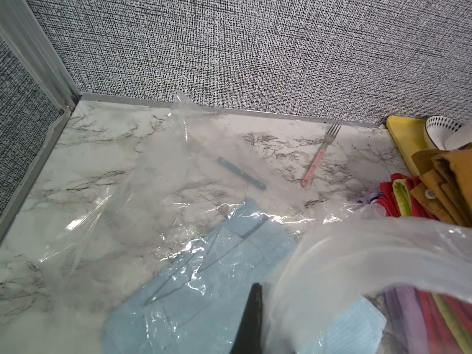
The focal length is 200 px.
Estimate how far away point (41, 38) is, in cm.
35.5
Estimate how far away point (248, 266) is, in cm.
31.7
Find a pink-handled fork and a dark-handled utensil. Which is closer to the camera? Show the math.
Pink-handled fork: at (321, 155), depth: about 46.4 cm
Dark-handled utensil: at (242, 173), depth: about 40.0 cm
Compare the depths: 40.0 < 46.4
Answer: dark-handled utensil
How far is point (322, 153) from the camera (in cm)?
46.7
